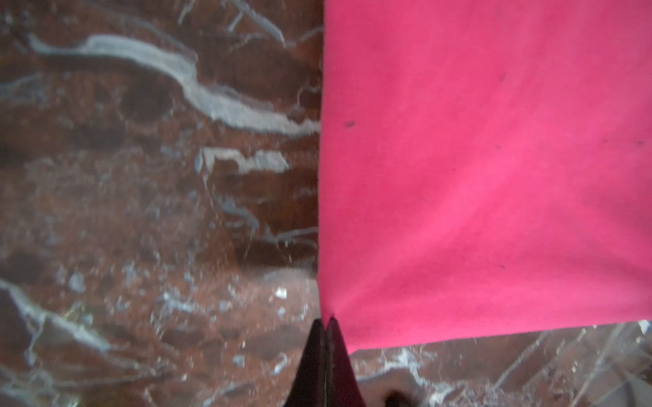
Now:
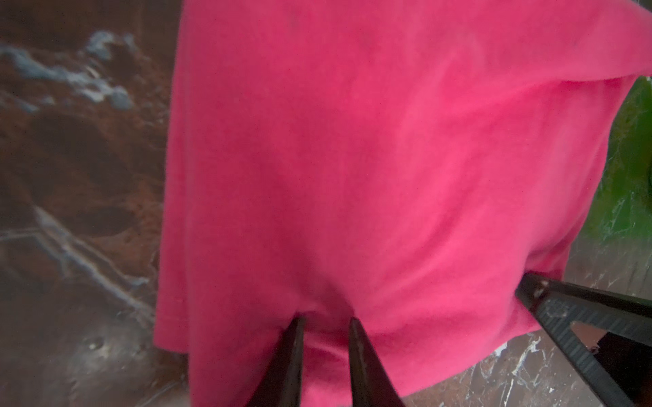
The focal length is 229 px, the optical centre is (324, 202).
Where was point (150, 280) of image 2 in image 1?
moved
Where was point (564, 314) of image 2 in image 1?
moved
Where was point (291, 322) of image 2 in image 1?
moved
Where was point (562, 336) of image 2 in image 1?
moved
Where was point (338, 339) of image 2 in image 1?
moved
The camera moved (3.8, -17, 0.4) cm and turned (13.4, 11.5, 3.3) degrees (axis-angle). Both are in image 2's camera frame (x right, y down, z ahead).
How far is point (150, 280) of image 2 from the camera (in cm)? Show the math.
In image 1: it moved, so can't triangulate
Depth by eye ≈ 7.9 cm
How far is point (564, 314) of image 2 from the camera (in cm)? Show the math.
In image 1: it moved, so can't triangulate
Depth by eye ≈ 11.9 cm
